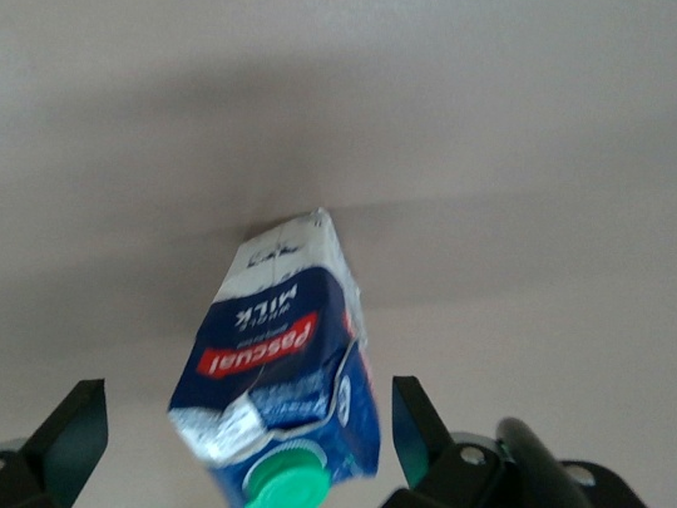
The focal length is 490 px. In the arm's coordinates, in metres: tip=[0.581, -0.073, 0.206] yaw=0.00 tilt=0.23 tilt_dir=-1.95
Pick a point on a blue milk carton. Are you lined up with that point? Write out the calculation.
Blue milk carton: at (273, 404)
Going straight down, the gripper lands at: (287, 198)
Gap right in the image ≈ 0.008 m (measured parallel to the ground, though from here the point appears left of the landing spot)
Gap up in the image ≈ -0.016 m
Image right, in the arm's axes = (cos(yaw), sin(yaw)) = (cos(0.00), sin(0.00)) = (1.000, 0.000)
Image up, in the arm's axes = (-sin(yaw), cos(yaw)) = (0.000, 1.000)
Move = gap right × image right + gap up × image up = 0.008 × (1.000, 0.000) + (-0.016) × (0.000, 1.000) = (0.008, -0.016) m
Target = tip + move = (0.581, -0.073) + (0.008, -0.016) = (0.589, -0.089) m
Distance to move = √(0.008² + (-0.016)²) = 0.018 m
Lined up (within 0.02 m)? 0.018 < 0.02, so yes
